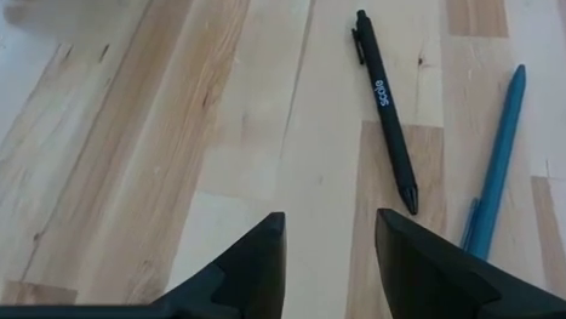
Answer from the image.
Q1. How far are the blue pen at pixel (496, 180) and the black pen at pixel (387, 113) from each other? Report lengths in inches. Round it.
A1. 3 in

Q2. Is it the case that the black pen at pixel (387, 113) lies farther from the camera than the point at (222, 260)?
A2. yep

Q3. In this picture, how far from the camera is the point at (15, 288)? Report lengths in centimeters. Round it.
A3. 20 cm

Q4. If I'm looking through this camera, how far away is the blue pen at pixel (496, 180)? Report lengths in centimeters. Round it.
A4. 20 cm

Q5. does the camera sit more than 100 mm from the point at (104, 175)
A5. yep

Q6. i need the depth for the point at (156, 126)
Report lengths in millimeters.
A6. 244 mm

